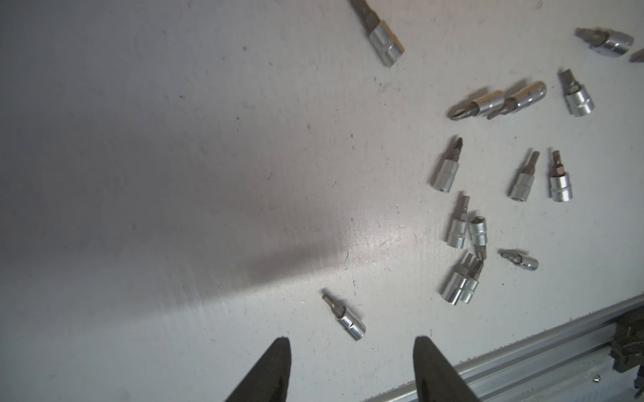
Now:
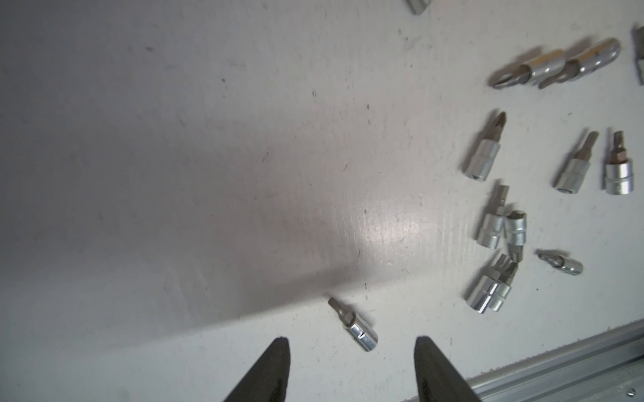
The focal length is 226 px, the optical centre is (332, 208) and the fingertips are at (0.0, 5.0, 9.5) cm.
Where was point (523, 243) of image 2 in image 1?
[485, 243]
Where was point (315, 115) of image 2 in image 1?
[309, 143]
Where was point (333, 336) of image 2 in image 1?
[327, 328]
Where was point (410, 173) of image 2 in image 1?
[388, 187]
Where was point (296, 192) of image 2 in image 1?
[294, 204]
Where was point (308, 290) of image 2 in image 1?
[305, 288]
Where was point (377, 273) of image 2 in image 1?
[363, 272]
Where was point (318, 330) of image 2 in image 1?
[314, 323]
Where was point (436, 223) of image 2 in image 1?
[411, 228]
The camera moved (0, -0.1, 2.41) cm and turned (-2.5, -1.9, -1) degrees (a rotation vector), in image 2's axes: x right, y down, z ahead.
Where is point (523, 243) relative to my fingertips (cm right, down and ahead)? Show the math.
Match in image 1: (485, 243)
Lens distortion: small
With the camera's turn undone = (485, 243) rotated by (2.5, 1.9, 1) degrees = (495, 236)
Disparity in x = 495 - 523 = -28 px
Pixels from centre = 495 - 332 = 163 px
Depth = (focal length × move right - pixels from centre × move ahead) / disparity = (226 × 0 - 163 × 2.41) / (-28) = (0 - 392.83) / (-28) = -392.83 / (-28) = 14.0 cm
Right of the camera ≈ 11.8 cm
Down from the camera ≈ 2.0 cm
From the fingertips = (right, down, depth) - fingertips = (11.8, 2.0, 14.0) - (0.0, 5.0, 9.5) = (11.8, -3.0, 4.5) cm
Between the fingers? no
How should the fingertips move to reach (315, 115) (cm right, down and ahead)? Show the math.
Match in image 1: (309, 143)
Lens distortion: small
With the camera's turn undone = (309, 143) rotated by (2.5, 1.9, 1) degrees = (318, 132)
Disparity in y = 132 - 115 = 17 px
Pixels from centre = 132 - 208 = -76 px
Depth = (focal length × move down - pixels from centre × move ahead) / disparity = (226 × (-0.1) - (-76) × 2.41) / 17 = (-22.6 - (-183.16)) / 17 = 160.56 / 17 = 9.4 cm
Right of the camera ≈ -0.7 cm
Down from the camera ≈ -3.7 cm
From the fingertips = (right, down, depth) - fingertips = (-0.7, -3.7, 9.4) - (0.0, 5.0, 9.5) = (-0.7, -8.7, -0.1) cm
Between the fingers? no
